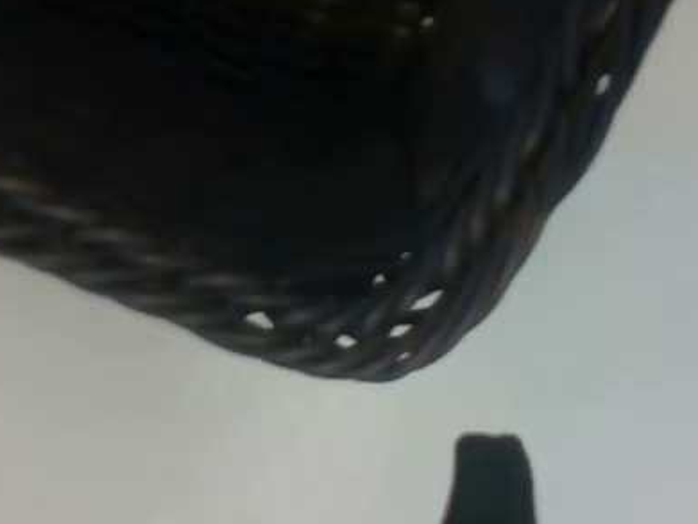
Where along the depth axis is point (691, 93), counting from the camera in millimeters? Approx. 273 mm
Please report the distance between the lens and point (537, 428). Use millimeters. Approx. 292 mm
Measure the straight-line distance from point (691, 93) to point (537, 428). Use millimeters. Approx. 114 mm
